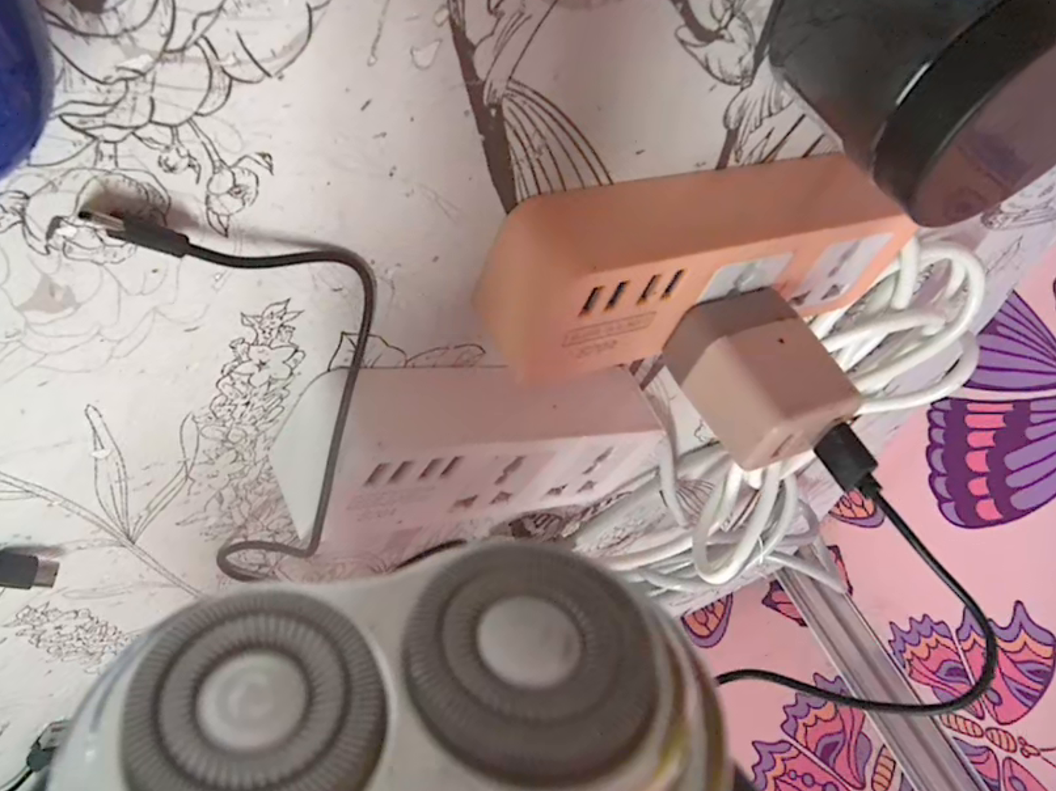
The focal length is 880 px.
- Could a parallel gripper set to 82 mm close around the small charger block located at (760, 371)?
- Yes.
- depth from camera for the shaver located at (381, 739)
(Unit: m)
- 0.066 m.
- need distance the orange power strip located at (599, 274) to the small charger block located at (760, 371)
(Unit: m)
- 0.065 m.
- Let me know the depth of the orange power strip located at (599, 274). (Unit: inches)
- 9.8 in.
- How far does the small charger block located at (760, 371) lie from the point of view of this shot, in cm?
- 27.0 cm.
